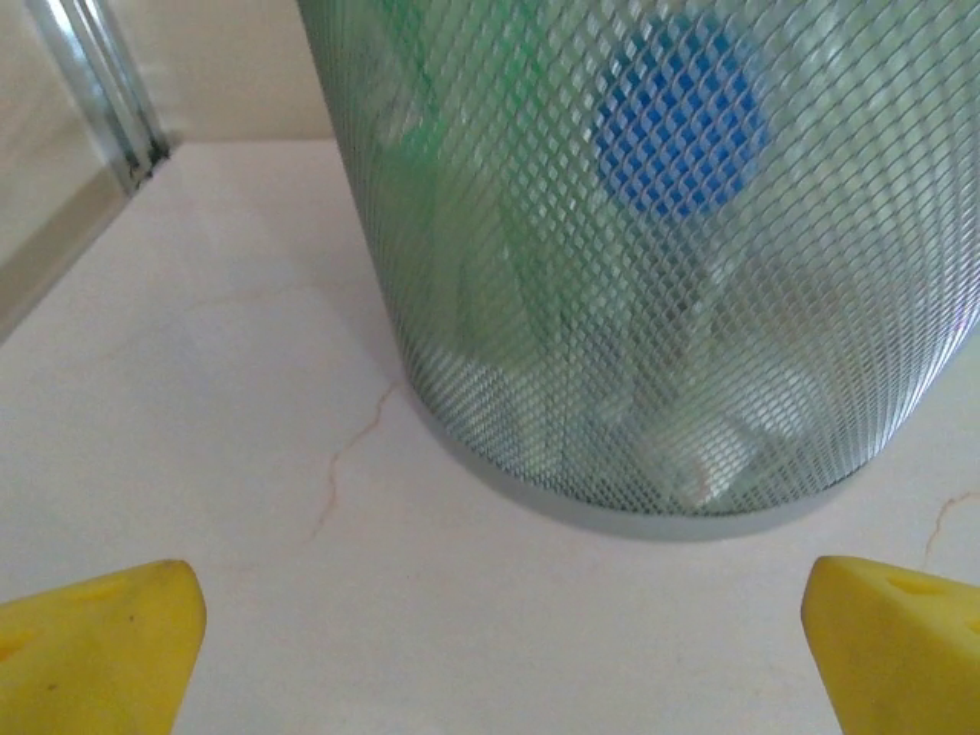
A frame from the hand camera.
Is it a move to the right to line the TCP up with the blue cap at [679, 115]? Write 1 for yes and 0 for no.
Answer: 1
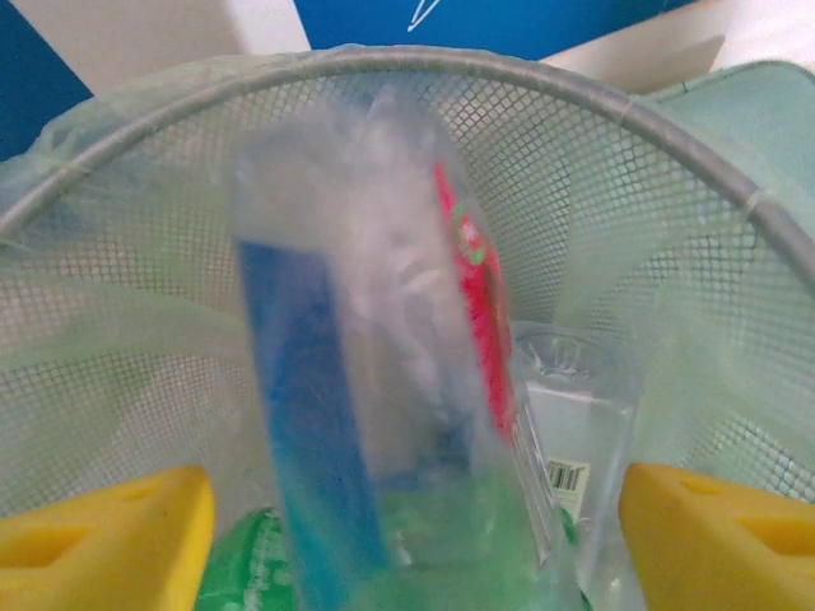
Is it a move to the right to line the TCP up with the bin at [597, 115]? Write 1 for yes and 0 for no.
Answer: 1
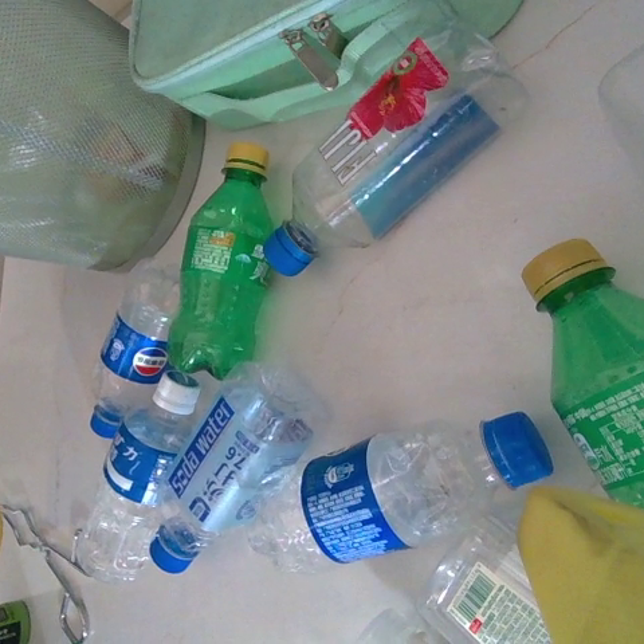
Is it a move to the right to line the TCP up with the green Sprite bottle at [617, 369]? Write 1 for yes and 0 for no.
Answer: 1
